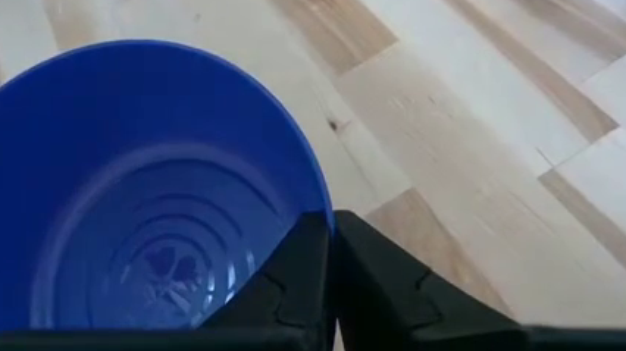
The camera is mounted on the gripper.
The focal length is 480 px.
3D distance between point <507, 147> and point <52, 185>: 7.2 inches
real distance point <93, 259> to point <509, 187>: 6.5 inches
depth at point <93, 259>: 6.1 inches
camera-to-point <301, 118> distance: 9.7 inches
